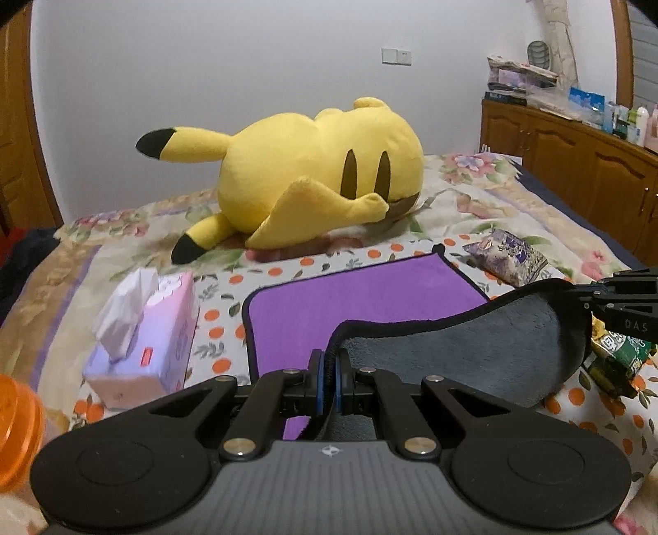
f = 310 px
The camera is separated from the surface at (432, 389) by 8.5 centimeters.
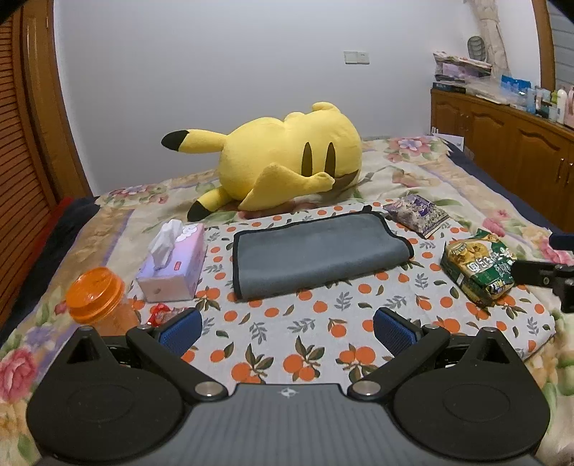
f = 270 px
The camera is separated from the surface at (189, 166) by 161.7 centimeters.
